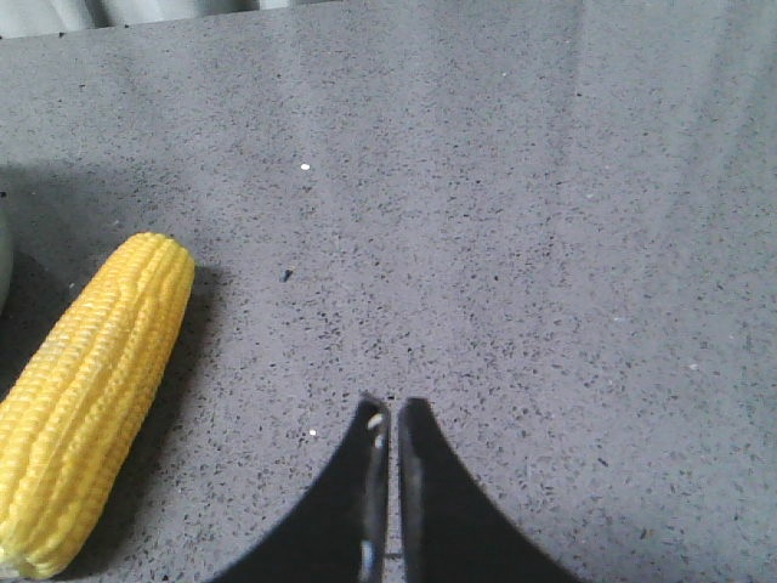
* **tool tip to the corn:** 161 millimeters.
